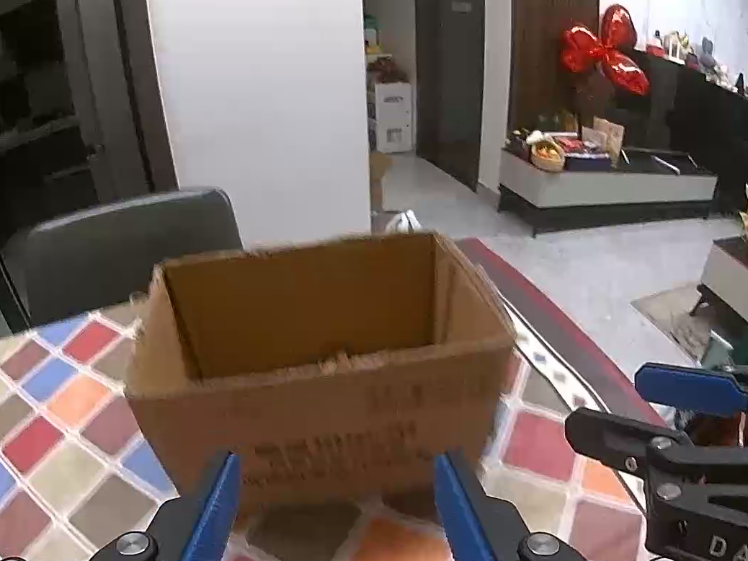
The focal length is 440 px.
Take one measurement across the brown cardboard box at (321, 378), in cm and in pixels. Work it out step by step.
True size ≈ 19.6 cm
Edges: (306, 246), (335, 499)
Apparent size = sqrt((335 - 306)^2 + (499 - 246)^2) = 255 px
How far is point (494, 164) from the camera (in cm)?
234.0
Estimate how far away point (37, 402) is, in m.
0.433
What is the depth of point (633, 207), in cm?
218.7
